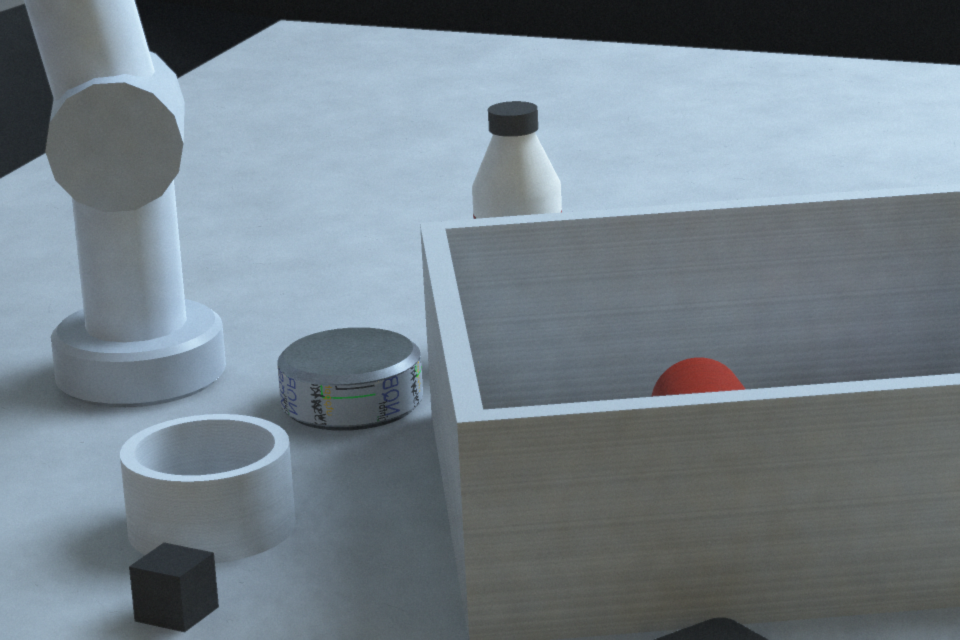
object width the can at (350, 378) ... 0.08 metres
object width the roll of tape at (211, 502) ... 0.09 metres
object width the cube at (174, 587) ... 0.04 metres
